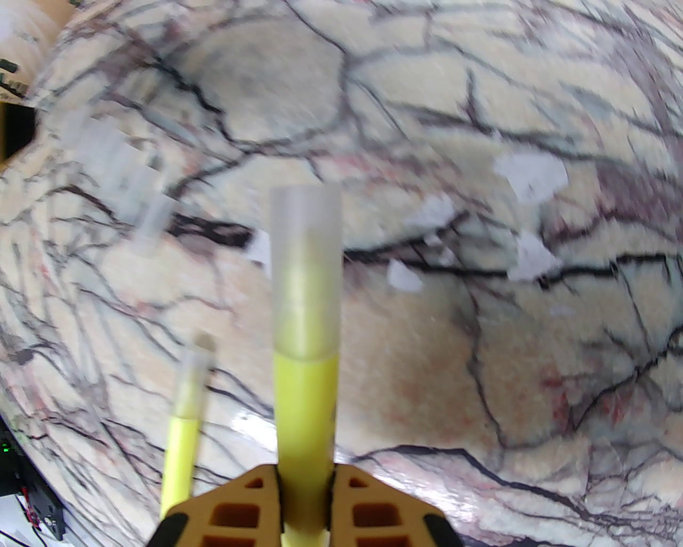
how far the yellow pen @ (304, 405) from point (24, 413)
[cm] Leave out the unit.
34.2

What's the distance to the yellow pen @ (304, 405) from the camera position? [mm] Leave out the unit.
73

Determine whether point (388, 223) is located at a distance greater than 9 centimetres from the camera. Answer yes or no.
Yes.

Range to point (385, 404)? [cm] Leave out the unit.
13.8

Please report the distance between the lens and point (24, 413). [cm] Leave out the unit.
24.2

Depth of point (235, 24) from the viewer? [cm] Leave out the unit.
19.3

